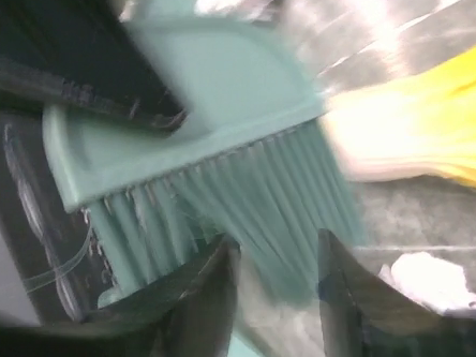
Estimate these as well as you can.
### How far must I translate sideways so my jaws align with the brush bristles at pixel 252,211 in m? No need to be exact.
Left 0.01 m

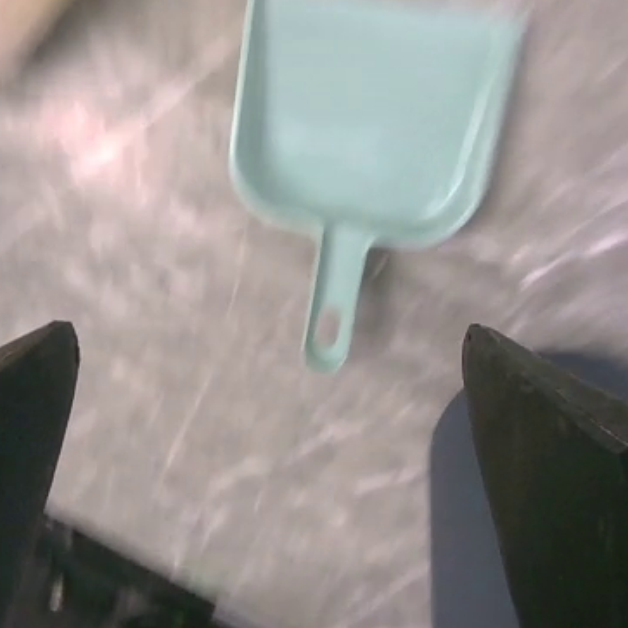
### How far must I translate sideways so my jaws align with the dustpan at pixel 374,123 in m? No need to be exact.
Right 0.05 m

